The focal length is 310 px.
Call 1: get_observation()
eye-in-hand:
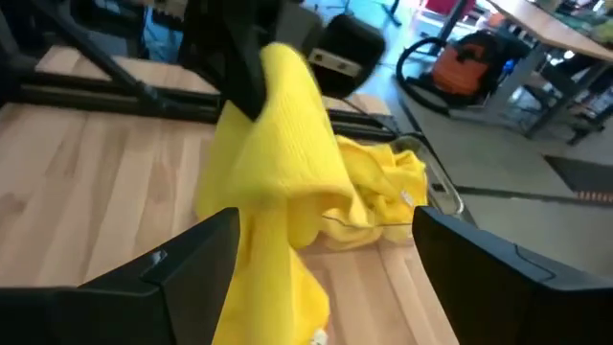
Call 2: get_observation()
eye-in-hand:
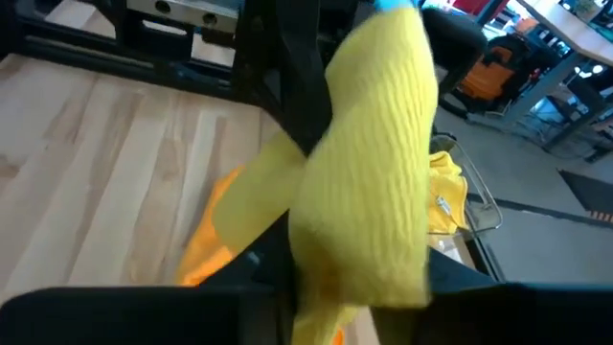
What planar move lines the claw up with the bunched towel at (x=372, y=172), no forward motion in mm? right by 5; up by 30
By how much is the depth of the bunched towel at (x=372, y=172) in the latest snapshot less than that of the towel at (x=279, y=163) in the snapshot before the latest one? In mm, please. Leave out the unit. 57
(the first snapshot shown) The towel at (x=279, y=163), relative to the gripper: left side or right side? left
